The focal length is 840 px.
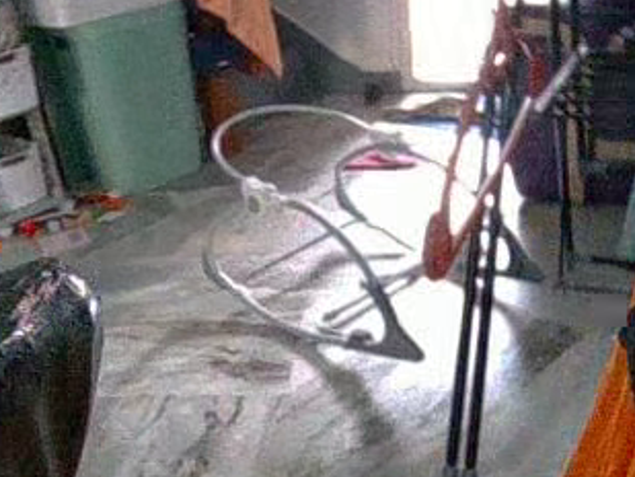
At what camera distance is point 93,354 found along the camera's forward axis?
0.096 metres

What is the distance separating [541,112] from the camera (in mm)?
1077

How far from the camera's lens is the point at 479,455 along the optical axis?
3.988 feet

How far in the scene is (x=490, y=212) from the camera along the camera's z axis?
1.073 meters

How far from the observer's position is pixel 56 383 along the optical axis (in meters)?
0.082

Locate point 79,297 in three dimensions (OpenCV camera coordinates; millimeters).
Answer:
(-27, 7, 94)

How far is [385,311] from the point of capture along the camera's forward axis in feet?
4.471

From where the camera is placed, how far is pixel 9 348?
75 mm

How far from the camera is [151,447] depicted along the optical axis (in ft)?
4.222

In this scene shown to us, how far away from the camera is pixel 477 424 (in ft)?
3.584
